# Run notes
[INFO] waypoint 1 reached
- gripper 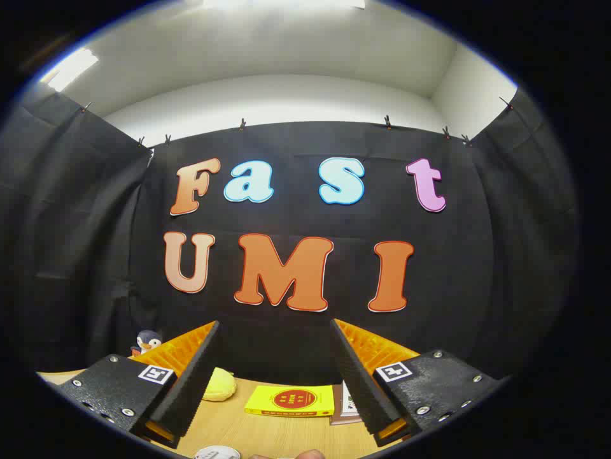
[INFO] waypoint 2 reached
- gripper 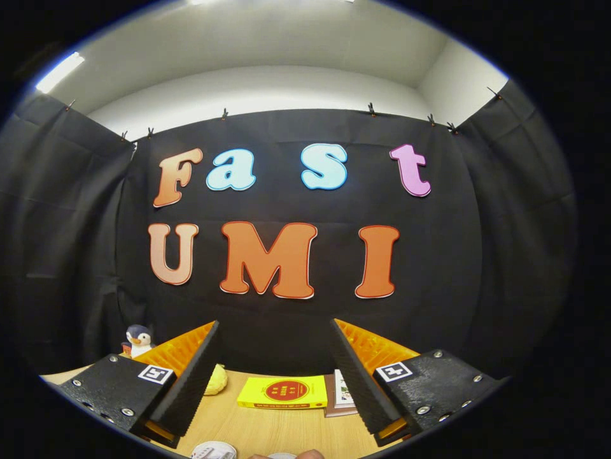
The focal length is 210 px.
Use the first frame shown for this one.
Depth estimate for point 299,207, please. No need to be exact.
The camera is separated from point 299,207 by 86 cm.
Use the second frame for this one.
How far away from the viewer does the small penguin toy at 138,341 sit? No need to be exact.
Relative to the camera, the small penguin toy at 138,341 sits at a depth of 45 cm.
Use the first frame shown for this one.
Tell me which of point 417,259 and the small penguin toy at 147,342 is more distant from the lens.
Looking at point 417,259 and the small penguin toy at 147,342, the one further back is point 417,259.
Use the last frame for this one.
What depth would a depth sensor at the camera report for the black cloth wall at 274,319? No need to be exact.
The distance from the camera to the black cloth wall at 274,319 is 74 cm.
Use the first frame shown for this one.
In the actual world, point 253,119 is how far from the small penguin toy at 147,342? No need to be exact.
Measured in 3D, the distance from point 253,119 to the small penguin toy at 147,342 is 139 cm.
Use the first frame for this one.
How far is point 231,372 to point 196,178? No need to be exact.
A straight line from point 231,372 to point 196,178 would be 114 cm long.
